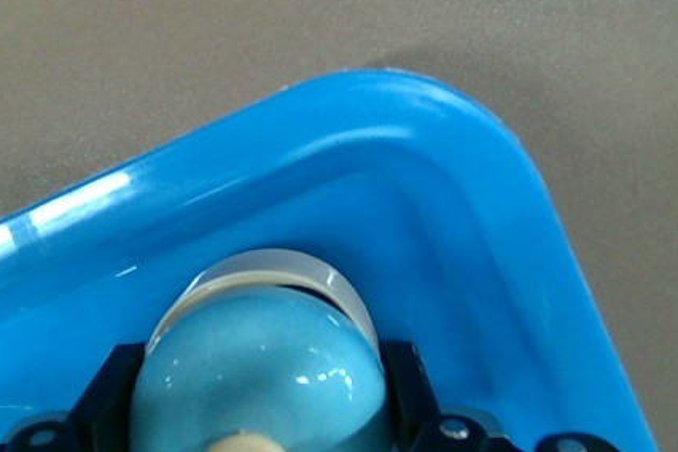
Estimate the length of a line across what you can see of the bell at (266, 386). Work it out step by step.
Physical size ≈ 5.2 cm
Endpoints: (136, 386), (385, 386)
Size in pixels = 385 - 136 = 249 px
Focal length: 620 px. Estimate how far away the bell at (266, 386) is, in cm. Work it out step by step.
Distance from the camera = focal length * physical size / size in pixels = 620 * 5.2 / 249 = 12.9 cm
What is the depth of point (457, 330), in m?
0.153
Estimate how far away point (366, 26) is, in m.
0.152
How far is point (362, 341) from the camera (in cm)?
13.1
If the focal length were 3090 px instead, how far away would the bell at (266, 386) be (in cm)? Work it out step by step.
Distance from the camera = focal length * physical size / size in pixels = 3090 * 5.2 / 249 = 64.5 cm
